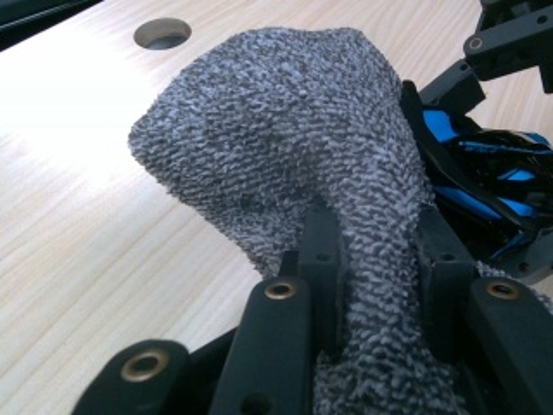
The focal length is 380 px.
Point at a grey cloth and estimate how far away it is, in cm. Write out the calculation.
Pixel: (313, 146)
Opposite edges: (217, 46), (451, 381)
Apparent size = √((451 - 217)² + (381 - 46)²) = 409 px
Real size ≈ 9.9 cm
Depth = focal length × real size / apparent size = 380 × 9.9 / 409 = 9.2 cm
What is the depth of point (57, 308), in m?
0.199
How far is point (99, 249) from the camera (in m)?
0.219
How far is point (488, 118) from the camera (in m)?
0.299
